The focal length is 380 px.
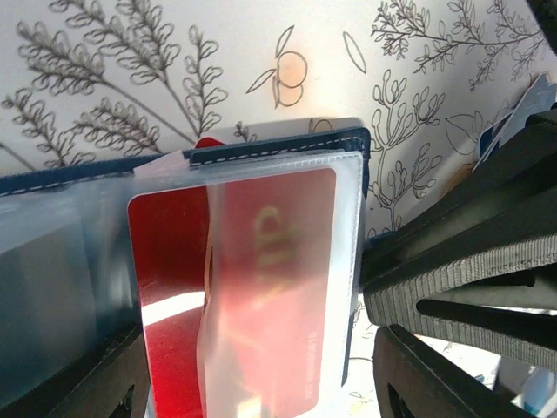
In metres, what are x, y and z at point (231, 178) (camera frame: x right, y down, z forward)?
(-0.011, -0.007, 0.086)

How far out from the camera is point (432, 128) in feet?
0.445

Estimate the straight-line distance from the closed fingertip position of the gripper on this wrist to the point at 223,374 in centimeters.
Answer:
1.9

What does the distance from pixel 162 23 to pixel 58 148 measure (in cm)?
3.3

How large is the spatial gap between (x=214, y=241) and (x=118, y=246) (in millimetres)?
22

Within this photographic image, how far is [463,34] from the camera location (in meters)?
0.128

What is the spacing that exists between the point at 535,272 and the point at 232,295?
0.108m

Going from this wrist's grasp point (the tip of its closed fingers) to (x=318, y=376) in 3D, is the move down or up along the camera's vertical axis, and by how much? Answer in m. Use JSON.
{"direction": "down", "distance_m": 0.022}

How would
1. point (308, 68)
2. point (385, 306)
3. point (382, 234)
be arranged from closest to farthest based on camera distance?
point (308, 68), point (385, 306), point (382, 234)

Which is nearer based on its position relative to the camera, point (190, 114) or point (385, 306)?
point (190, 114)

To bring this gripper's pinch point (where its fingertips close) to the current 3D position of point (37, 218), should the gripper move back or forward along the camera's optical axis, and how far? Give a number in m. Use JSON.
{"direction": "back", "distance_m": 0.023}

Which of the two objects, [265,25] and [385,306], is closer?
[265,25]

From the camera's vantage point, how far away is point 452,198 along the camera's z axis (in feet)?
0.418

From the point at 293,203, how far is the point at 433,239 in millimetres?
56

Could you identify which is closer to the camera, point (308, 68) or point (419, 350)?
point (419, 350)

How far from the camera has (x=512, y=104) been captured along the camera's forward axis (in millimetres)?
158

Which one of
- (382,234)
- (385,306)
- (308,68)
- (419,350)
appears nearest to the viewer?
(419,350)

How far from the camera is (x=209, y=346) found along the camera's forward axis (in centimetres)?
9.8

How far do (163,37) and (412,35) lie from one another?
77 millimetres

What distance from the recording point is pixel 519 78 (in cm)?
15.4

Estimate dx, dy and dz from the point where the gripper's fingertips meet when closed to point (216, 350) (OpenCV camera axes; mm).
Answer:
(-13, 4, 5)

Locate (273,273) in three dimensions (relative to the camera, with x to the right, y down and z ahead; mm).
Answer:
(-1, 17, 101)

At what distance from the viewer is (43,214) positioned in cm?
7.3

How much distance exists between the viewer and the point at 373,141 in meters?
0.122

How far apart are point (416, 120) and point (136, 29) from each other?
94mm

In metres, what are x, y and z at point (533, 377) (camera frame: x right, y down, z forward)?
(0.204, 0.135, 0.311)

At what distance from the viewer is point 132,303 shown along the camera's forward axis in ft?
0.289
